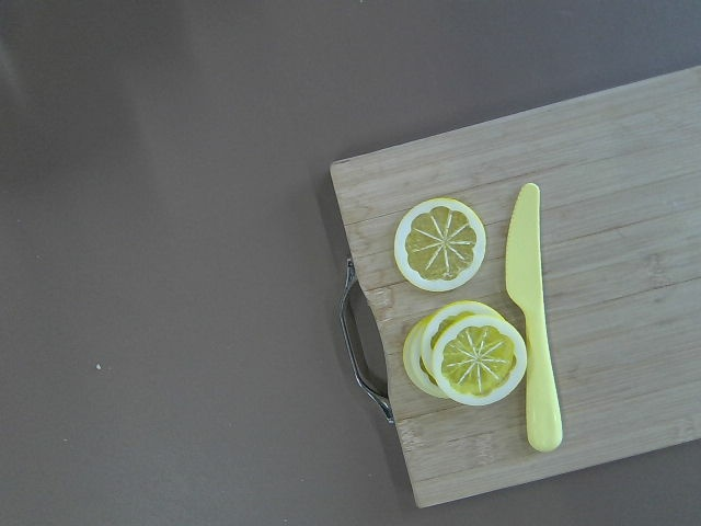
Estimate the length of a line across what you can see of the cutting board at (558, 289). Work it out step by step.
True size ≈ 23.3 cm
Endpoints: (514, 115), (603, 462)
Size in pixels = √((603 − 514)² + (462 − 115)²) = 358 px
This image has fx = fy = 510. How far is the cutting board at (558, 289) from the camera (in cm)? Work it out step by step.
Distance = focal length × true size ÷ size in pixels = 510 × 23.3 ÷ 358 = 33.2 cm
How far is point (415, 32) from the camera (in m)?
0.324
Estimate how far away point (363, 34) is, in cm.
32.5
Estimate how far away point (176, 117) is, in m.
0.330
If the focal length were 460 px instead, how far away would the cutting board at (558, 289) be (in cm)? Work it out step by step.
Distance = focal length × true size ÷ size in pixels = 460 × 23.3 ÷ 358 = 29.9 cm
